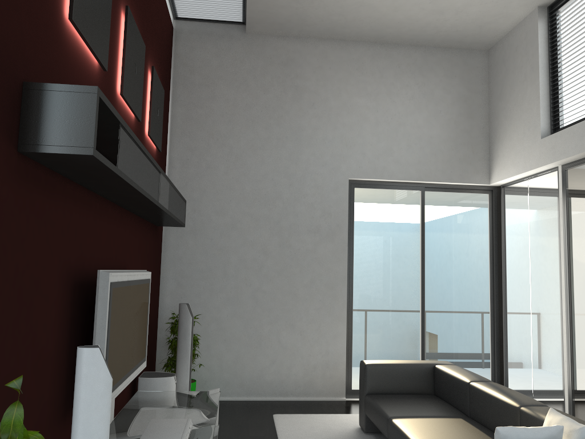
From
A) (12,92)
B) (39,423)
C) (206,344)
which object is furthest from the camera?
(206,344)

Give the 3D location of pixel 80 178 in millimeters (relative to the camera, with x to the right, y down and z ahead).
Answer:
(-1136, -219, 2711)

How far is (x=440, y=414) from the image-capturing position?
414cm

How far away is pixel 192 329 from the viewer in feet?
16.8

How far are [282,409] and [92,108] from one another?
4.36 meters

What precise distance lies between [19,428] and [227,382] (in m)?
5.62

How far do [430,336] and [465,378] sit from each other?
85.0 inches

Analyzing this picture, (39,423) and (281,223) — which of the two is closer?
(39,423)

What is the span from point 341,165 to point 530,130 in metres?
2.18

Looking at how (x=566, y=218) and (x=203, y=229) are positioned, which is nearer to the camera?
(x=566, y=218)

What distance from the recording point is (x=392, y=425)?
12.8 ft

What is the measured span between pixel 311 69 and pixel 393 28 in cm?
111

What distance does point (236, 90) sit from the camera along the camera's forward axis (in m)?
6.32

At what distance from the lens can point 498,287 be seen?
6521 mm

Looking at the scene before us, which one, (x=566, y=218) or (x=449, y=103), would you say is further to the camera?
(x=449, y=103)

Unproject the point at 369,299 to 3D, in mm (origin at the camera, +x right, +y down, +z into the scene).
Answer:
(968, 1003, 6332)

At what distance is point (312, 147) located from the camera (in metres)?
6.35

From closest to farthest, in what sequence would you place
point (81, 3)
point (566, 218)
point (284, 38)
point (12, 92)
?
point (12, 92) < point (81, 3) < point (566, 218) < point (284, 38)

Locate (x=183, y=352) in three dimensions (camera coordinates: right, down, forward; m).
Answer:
(-1.09, 1.33, 5.06)

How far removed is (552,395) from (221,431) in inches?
136

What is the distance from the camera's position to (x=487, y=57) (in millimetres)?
6714

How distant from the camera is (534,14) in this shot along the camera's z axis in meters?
5.66

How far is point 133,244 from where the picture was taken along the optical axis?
4.43 m
